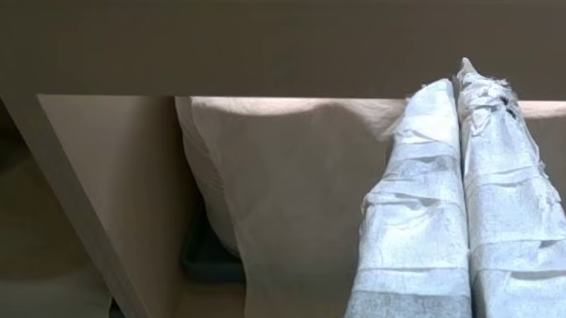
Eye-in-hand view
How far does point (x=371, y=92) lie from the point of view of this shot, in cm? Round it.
Roughly 42 cm.
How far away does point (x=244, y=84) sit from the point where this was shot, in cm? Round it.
Roughly 43 cm.
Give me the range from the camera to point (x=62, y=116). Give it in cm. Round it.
Roughly 53 cm.
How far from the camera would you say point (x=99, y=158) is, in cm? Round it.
Roughly 59 cm.
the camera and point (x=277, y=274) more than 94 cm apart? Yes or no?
No.
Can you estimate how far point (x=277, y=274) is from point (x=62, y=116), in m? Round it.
Roughly 0.32 m.
